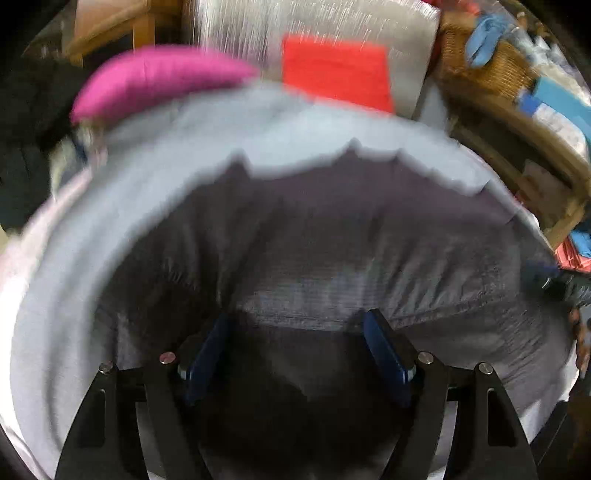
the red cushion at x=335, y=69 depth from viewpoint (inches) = 22
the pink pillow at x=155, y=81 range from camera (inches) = 10
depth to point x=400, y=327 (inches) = 5
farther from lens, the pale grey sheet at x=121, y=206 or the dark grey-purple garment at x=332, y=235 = pale grey sheet
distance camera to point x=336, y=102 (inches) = 22
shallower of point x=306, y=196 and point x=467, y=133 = point x=306, y=196
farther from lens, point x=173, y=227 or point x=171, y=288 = point x=173, y=227
